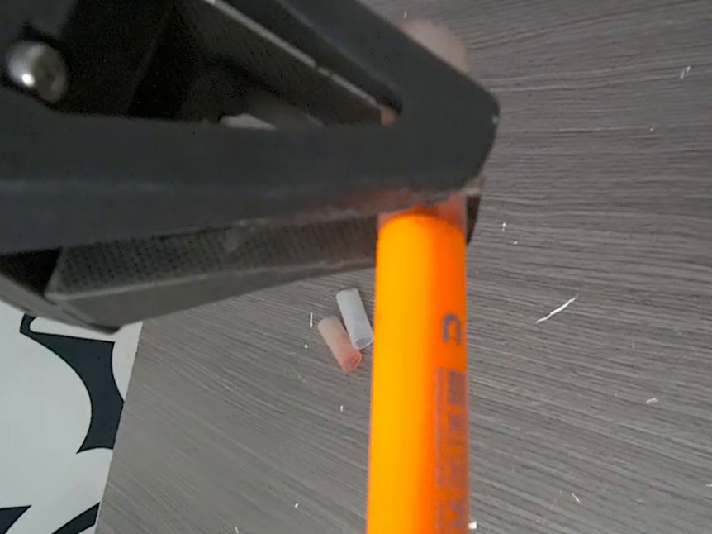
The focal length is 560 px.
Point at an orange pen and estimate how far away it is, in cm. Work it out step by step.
Pixel: (418, 498)
Opposite edges: (368, 488), (467, 488)
Size in the image = 467 - 368 = 99 px
Actual size ≈ 1.4 cm
Distance = focal length × actual size / size in the image = 560 × 1.4 / 99 = 7.9 cm
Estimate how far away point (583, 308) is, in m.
0.288
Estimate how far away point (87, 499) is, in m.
0.604
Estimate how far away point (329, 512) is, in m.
0.373
